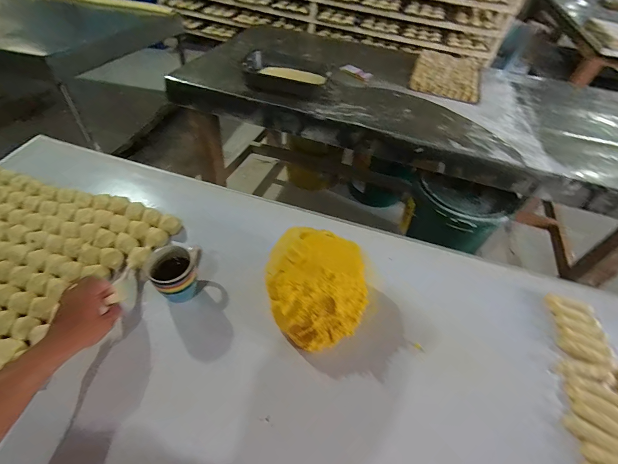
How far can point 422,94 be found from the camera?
56.20 inches

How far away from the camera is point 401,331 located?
0.620 metres

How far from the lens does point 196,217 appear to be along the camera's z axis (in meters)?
0.808

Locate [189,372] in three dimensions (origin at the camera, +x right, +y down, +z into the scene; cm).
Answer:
(-22.1, 25.9, 57.0)

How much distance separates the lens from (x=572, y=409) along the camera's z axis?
58.9 centimetres

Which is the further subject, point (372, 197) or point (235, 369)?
point (372, 197)

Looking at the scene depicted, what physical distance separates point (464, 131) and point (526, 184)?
32.4 centimetres

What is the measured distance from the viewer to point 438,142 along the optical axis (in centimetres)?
119.0

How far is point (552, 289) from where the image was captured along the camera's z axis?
0.757 meters

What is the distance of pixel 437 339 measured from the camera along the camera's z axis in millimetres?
633

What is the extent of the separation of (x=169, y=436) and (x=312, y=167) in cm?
190.0

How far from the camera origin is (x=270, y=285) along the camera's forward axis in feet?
1.914

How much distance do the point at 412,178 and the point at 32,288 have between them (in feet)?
4.477

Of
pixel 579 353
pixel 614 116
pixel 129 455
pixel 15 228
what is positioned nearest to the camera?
pixel 129 455

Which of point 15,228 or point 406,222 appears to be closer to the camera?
point 15,228

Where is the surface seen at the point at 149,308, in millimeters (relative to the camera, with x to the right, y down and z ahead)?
(-326, 156, 631)

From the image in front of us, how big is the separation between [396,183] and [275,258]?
5.307 feet

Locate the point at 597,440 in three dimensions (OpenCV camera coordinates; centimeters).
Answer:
(51.3, 37.0, 54.9)

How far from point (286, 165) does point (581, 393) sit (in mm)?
1947

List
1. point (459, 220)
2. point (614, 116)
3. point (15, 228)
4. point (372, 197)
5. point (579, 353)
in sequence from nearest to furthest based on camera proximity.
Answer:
point (579, 353) < point (15, 228) < point (459, 220) < point (614, 116) < point (372, 197)

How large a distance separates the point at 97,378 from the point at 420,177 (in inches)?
52.23

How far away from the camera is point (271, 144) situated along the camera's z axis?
7.040 ft

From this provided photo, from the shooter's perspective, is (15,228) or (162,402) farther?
(15,228)
